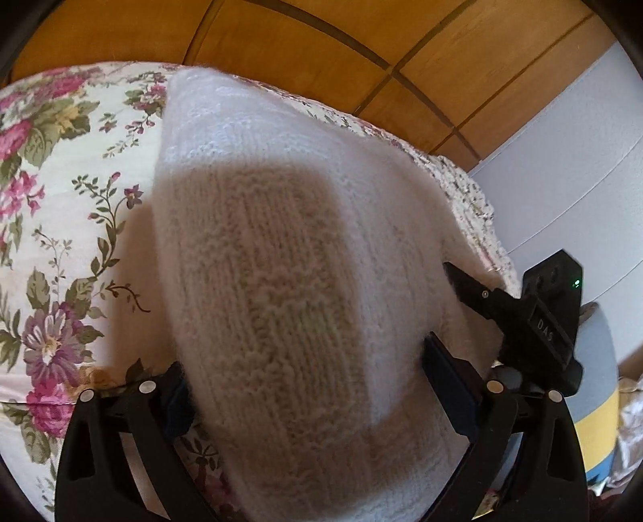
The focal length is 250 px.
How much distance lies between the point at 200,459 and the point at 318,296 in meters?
0.092

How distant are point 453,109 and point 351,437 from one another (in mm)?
806

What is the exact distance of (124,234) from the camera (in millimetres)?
101

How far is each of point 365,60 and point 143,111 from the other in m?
0.433

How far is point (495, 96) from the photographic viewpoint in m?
0.503

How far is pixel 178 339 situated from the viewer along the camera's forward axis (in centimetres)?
7.2

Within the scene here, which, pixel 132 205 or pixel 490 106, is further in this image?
pixel 490 106

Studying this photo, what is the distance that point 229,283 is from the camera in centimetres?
7.1

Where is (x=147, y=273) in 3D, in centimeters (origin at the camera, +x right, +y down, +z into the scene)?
(-8.6, 0.3, 10.1)

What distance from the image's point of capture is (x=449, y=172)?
2.245 feet

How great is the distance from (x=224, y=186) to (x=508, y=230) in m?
1.130

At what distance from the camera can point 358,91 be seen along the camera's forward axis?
436 mm

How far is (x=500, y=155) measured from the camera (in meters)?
0.798

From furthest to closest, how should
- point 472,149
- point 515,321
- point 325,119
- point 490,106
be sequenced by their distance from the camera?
point 472,149 → point 490,106 → point 325,119 → point 515,321

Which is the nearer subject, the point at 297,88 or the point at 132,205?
the point at 132,205

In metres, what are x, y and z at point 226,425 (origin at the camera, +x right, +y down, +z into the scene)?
(-0.032, 0.052, 0.066)

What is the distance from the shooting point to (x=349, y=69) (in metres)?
0.375
